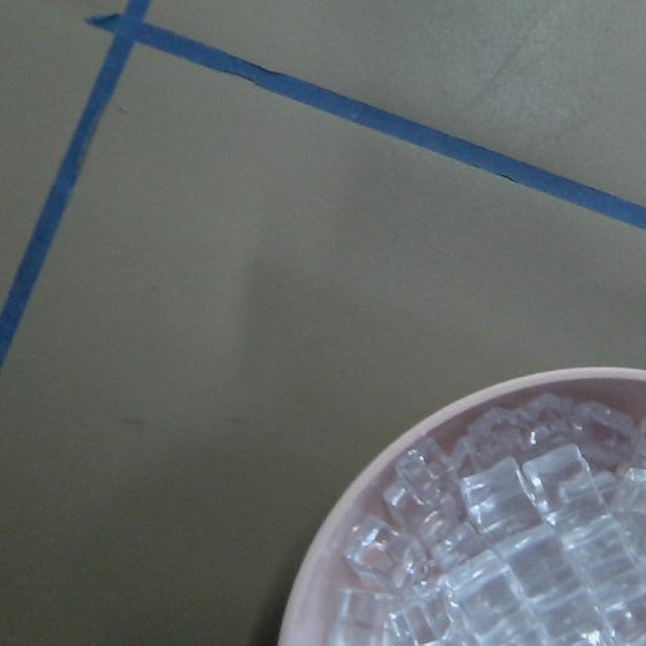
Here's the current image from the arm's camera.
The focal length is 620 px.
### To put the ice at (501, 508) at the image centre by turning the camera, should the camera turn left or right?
right

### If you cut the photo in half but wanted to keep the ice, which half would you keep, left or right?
right

